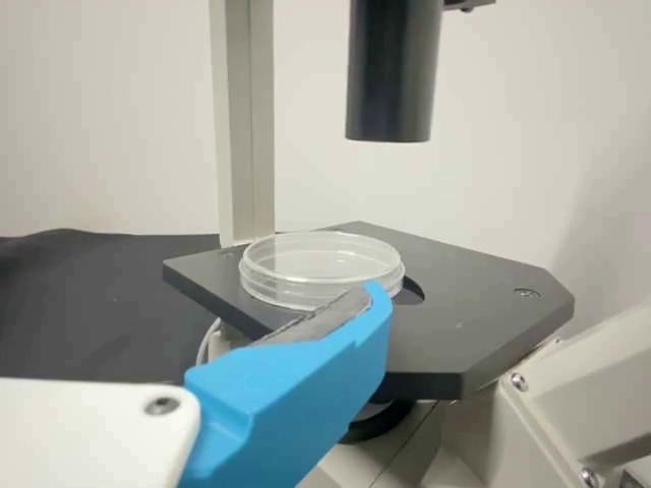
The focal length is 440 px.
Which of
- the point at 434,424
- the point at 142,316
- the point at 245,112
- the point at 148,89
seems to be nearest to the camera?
the point at 434,424

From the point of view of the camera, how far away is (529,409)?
0.17 metres

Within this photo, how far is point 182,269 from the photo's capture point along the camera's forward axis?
0.859ft

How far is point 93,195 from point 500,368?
971mm

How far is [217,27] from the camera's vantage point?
0.31m

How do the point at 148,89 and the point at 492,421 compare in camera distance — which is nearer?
the point at 492,421

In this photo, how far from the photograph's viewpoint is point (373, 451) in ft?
0.77

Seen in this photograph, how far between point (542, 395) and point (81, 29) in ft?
3.25

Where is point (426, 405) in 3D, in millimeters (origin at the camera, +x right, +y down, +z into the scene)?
(60, 91, 254)

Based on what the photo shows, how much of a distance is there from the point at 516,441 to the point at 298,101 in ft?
2.13

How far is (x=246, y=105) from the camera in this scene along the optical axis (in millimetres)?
325

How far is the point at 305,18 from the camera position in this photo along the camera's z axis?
27.35 inches

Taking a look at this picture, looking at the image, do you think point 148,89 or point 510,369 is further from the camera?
point 148,89

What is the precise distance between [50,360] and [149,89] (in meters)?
0.60

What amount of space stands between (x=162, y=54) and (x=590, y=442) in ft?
3.09

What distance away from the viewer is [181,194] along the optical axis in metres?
0.97

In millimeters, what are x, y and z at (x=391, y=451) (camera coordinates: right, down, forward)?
(36, 108, 233)

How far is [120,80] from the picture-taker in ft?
2.92

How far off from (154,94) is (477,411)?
0.90m

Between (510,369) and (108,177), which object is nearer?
(510,369)

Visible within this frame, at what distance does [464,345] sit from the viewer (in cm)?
17.9

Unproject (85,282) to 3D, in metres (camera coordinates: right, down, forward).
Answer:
(-0.368, 0.058, 0.699)

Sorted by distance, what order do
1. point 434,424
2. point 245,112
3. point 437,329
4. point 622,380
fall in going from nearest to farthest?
point 622,380 < point 437,329 < point 434,424 < point 245,112
